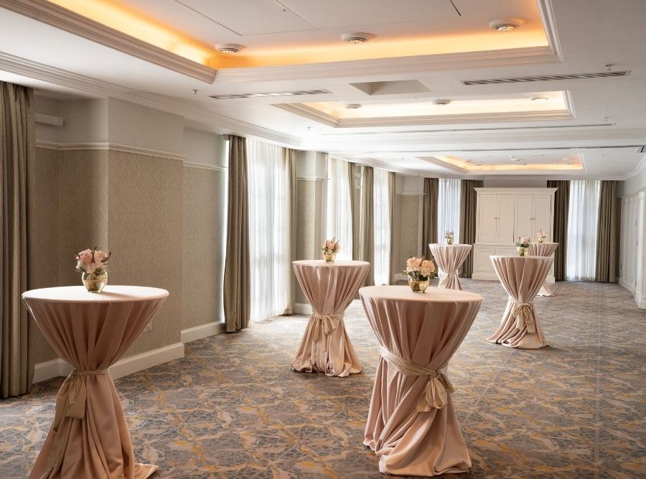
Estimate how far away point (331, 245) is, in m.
6.434
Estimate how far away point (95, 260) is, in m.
3.793
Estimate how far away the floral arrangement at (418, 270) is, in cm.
434.4
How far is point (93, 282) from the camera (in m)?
3.760
